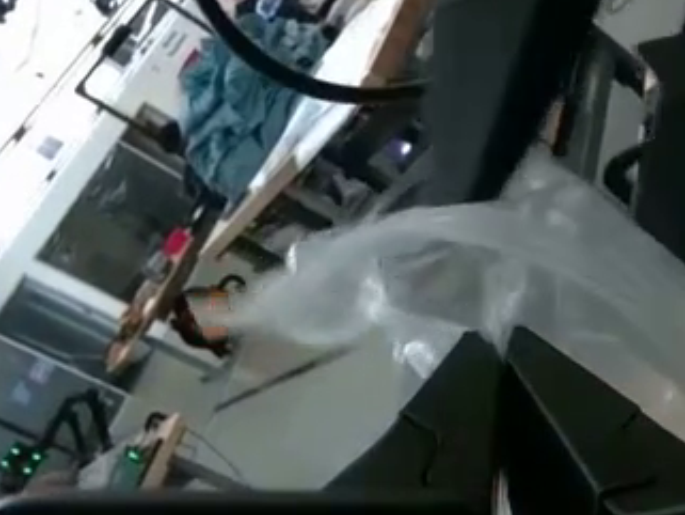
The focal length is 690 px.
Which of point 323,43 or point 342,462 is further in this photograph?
point 342,462

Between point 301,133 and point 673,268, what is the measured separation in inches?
67.02

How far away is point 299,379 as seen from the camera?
4.193 meters

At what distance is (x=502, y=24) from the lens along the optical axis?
0.102 meters

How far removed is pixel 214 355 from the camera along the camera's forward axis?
5.685 meters

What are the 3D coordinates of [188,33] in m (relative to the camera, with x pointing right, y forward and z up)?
(-1.099, 5.180, 1.635)

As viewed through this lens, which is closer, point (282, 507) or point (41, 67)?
point (282, 507)

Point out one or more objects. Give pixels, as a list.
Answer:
- bag (455, 285)

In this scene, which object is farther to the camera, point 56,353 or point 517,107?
point 56,353

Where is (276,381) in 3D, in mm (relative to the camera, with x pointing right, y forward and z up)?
(-406, 4564, -793)

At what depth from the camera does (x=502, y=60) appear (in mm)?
102

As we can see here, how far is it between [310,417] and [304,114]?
222.5 centimetres

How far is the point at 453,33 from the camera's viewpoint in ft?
0.375

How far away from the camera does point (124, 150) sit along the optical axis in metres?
5.337

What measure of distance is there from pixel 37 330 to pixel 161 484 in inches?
107.48

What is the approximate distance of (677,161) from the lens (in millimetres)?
136

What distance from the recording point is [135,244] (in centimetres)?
546.9

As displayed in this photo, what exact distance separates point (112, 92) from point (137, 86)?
17.8 centimetres
